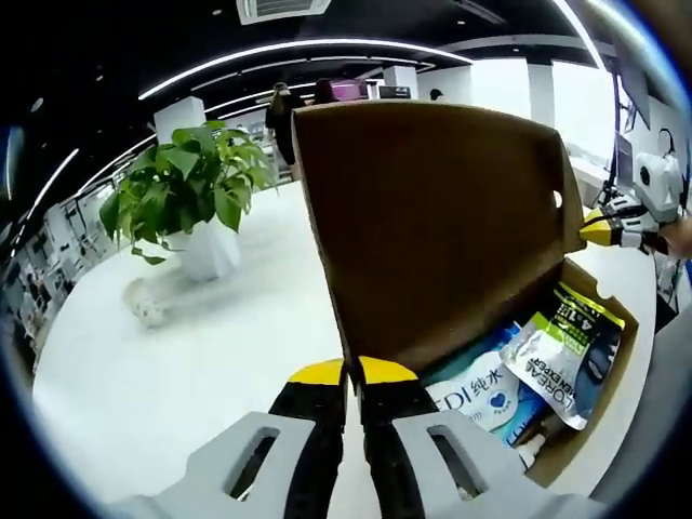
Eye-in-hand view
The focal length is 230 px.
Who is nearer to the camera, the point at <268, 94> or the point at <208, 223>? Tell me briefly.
Closer: the point at <208, 223>
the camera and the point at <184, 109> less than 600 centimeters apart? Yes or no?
Yes
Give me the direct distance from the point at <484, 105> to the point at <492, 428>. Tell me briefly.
About 610.5 centimeters, straight-line.
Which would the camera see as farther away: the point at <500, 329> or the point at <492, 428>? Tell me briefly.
The point at <500, 329> is farther.
